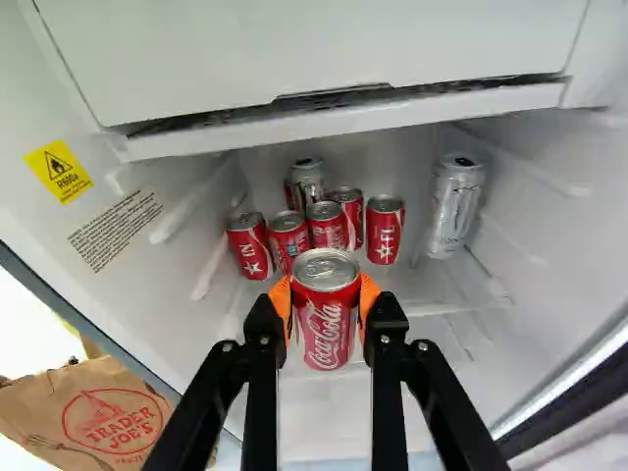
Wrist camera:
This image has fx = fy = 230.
<question>Sweeping the silver can at (454, 207) away from the dark-and-silver can at (305, 180) means moving it which way in the image, right or left?</question>
<answer>right</answer>
<question>If the robot was trying to centre the silver can at (454, 207), did its aim overshoot to the left?</question>
<answer>yes</answer>
